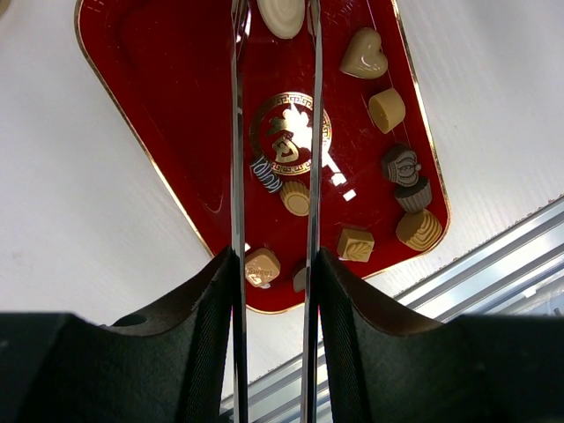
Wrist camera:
What's the distance from my viewpoint to the chocolate at <400, 166>? Answer in a sentence.
Answer: The distance from the camera to the chocolate at <400, 166> is 23.3 cm.
What's the distance from my viewpoint to the red tray at <157, 53>? Answer in a sentence.
Answer: The distance from the camera to the red tray at <157, 53> is 20.9 cm.
Could you tell me the width of the chocolate at <400, 166>? Answer in a sentence.
Answer: The chocolate at <400, 166> is roughly 2.5 cm across.
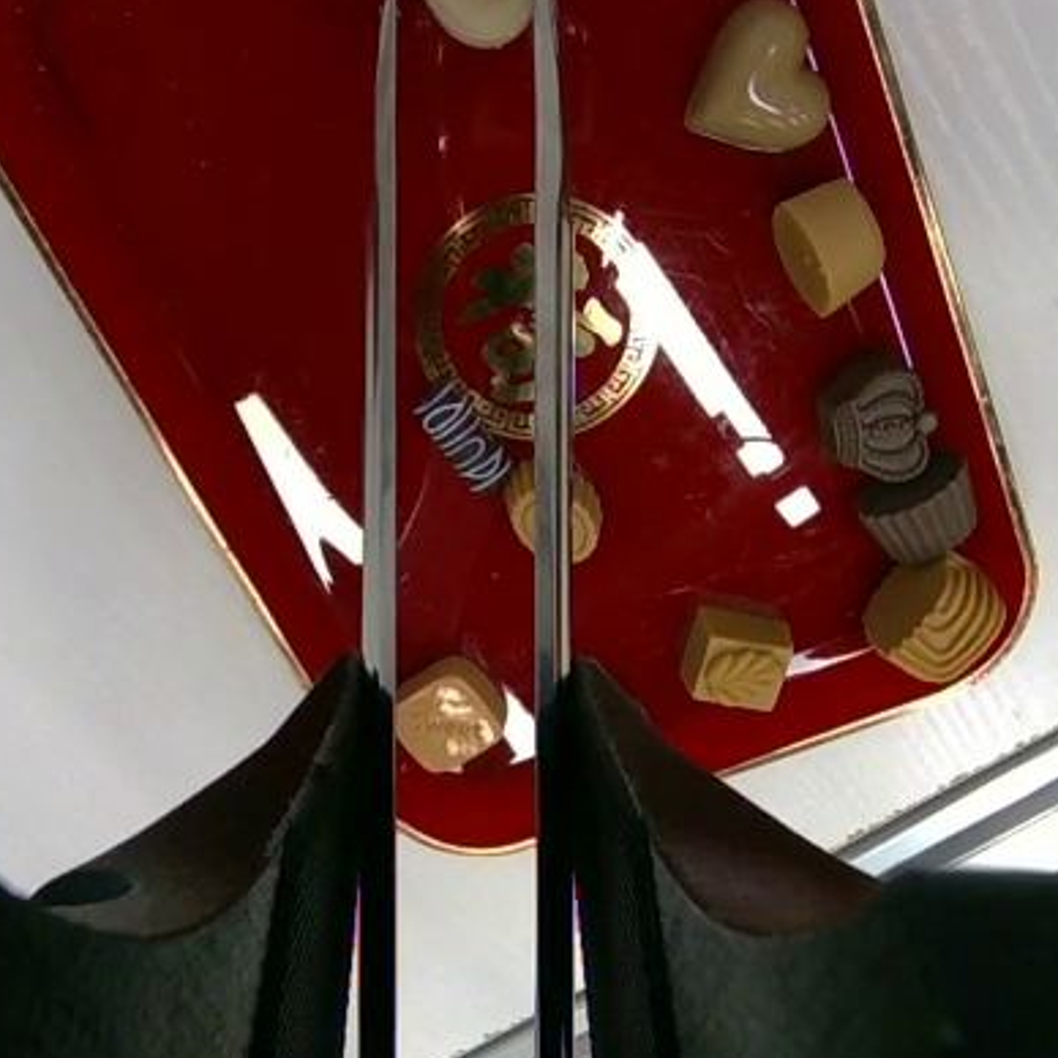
What's the distance from my viewpoint to the red tray at <151, 61>? Answer in a sentence.
Answer: The distance from the camera to the red tray at <151, 61> is 22.4 cm.
What's the distance from my viewpoint to the chocolate at <920, 516>? Answer in a sentence.
Answer: The distance from the camera to the chocolate at <920, 516> is 23.8 cm.
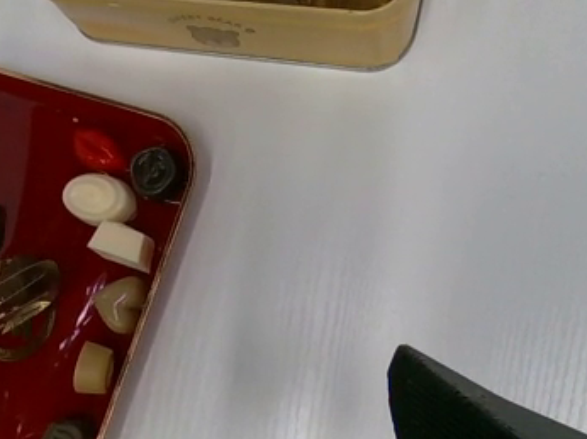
What's the distance from my viewpoint to the gold tin at <336, 36>? Answer in a sentence.
Answer: The distance from the camera to the gold tin at <336, 36> is 28.6 cm.
What's the distance from my viewpoint to the chocolate at <158, 178>? Answer in a sentence.
Answer: The distance from the camera to the chocolate at <158, 178> is 32.6 cm.
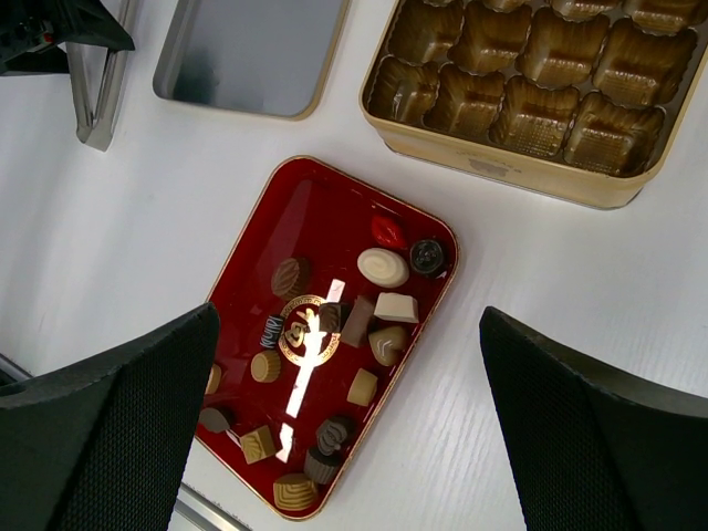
What's the distance from my viewpoint to the chocolate at <426, 253>? Answer in a sentence.
Answer: The distance from the camera to the chocolate at <426, 253> is 29.7 cm.
What's the distance from my viewpoint to the red tray at <313, 212>? Answer in a sentence.
Answer: The distance from the camera to the red tray at <313, 212> is 34.9 cm.
